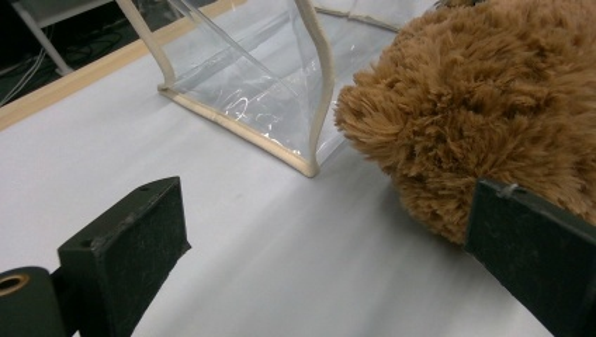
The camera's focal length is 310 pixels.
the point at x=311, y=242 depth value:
21cm
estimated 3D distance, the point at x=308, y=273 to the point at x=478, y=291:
10cm
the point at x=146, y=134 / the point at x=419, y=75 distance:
25cm
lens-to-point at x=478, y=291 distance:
18cm
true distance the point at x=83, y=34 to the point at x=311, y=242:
266cm
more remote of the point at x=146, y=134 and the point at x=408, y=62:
the point at x=146, y=134
